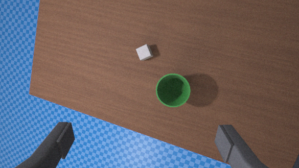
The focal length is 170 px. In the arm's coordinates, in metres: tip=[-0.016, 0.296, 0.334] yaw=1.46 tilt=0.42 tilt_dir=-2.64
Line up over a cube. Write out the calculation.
Cube: pixel (144, 52)
Where the gripper would land: (178, 83)
Offset right in the image ≈ -0.089 m
Offset up in the image ≈ 0.080 m
Image right, in the arm's axes = (cos(yaw), sin(yaw)) = (cos(1.46), sin(1.46)) = (0.111, 0.994)
Image up, in the arm's axes = (-sin(yaw), cos(yaw)) = (-0.994, 0.111)
Move = offset right × image right + offset up × image up = -0.089 × (0.111, 0.994) + 0.080 × (-0.994, 0.111) = (-0.089, -0.080) m
New position = tip + move = (-0.016, 0.296) + (-0.089, -0.080) = (-0.105, 0.216) m
Distance to move = √((-0.089)² + (-0.080)²) = 0.120 m
Lined up to begin with (within 0.02 m)? 0.120 ≥ 0.02, so no
